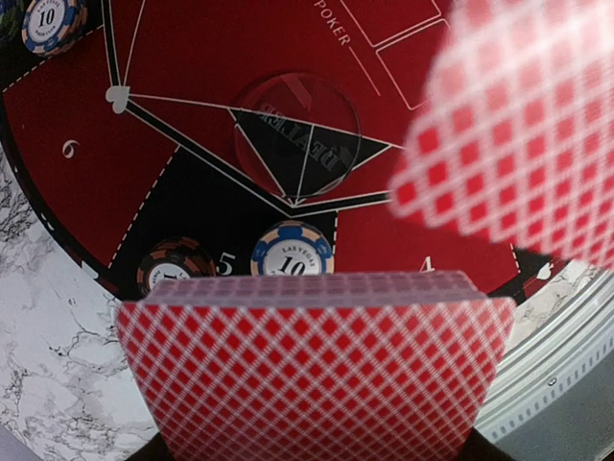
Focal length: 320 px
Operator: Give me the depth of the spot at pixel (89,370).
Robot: 0.199m
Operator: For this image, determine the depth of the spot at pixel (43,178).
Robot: 0.149m
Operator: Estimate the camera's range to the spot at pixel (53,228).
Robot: 0.160m
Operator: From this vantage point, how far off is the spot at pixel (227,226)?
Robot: 0.166m
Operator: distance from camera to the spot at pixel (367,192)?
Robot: 0.164m
